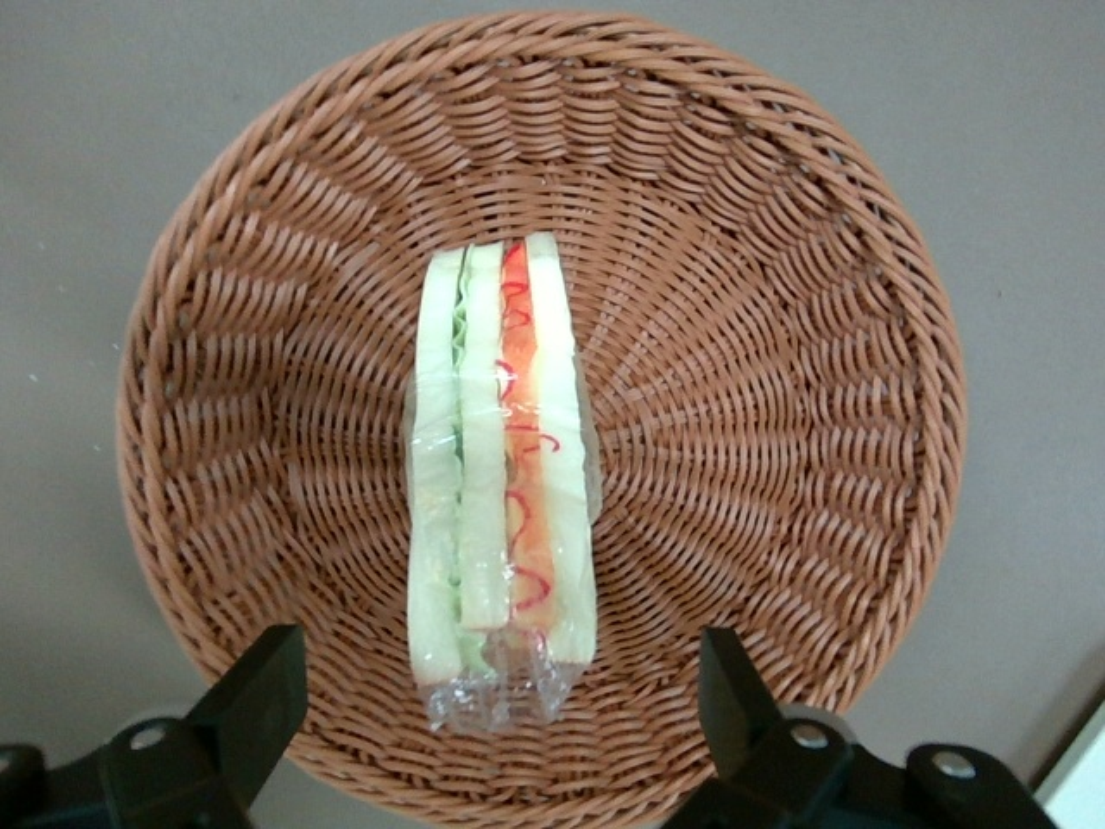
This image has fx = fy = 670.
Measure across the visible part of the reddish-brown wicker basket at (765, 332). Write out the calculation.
Actual size ≈ 28.7 cm
Opposite edges: (177, 630), (897, 203)
Apparent size = √((897 - 177)² + (630 - 203)²) = 837 px
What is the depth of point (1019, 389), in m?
0.292
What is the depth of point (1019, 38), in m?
0.265
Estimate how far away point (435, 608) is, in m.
0.166
